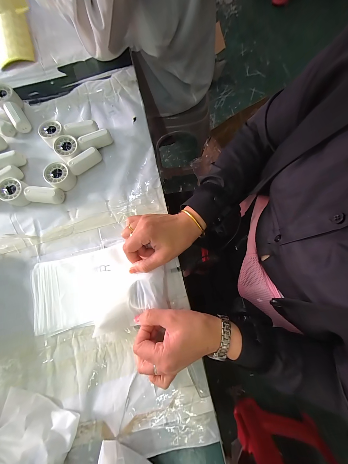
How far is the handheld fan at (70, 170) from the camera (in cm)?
36.4
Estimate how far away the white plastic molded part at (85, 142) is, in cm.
37.2
